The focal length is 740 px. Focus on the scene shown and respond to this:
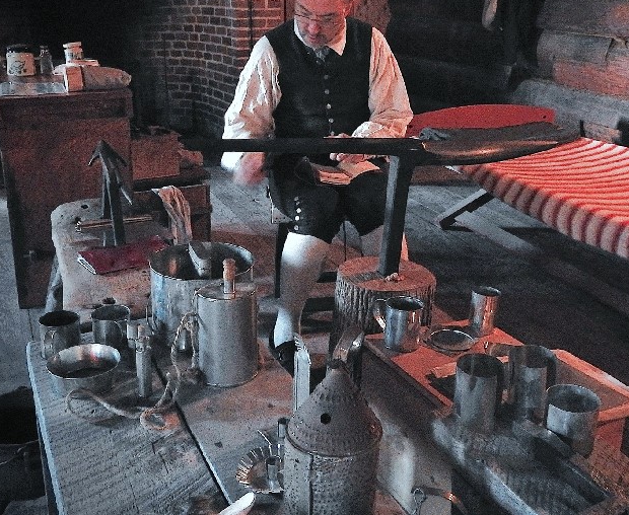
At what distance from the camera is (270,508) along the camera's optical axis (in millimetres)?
1394

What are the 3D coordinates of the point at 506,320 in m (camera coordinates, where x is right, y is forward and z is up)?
(0.95, 3.62, -0.31)

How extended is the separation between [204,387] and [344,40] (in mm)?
1909

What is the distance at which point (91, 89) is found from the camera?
3.61 metres

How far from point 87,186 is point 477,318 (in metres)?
2.39

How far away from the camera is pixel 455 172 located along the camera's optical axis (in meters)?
5.45

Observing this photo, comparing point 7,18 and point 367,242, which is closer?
point 367,242

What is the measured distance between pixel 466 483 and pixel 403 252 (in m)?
1.59

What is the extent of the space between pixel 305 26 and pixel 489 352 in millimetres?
1860

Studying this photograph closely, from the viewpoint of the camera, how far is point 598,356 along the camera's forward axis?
330 cm

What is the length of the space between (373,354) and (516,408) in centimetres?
44

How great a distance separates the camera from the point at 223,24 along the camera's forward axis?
654 cm

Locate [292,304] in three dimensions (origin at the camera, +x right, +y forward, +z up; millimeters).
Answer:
(-89, 3098, -195)

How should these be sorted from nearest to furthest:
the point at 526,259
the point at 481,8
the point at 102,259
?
the point at 102,259
the point at 526,259
the point at 481,8

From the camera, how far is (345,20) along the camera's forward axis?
3.14 metres

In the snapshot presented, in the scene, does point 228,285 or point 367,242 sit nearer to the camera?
point 228,285

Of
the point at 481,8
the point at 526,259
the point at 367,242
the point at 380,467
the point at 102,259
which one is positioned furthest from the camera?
the point at 481,8

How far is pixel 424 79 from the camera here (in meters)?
6.69

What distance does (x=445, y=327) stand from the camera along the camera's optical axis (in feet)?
6.21

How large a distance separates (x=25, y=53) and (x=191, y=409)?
3058 millimetres

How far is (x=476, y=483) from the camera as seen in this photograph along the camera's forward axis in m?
1.39

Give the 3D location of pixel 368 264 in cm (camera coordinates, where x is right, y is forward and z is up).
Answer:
(18, 249, -2)

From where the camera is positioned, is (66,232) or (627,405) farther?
(66,232)
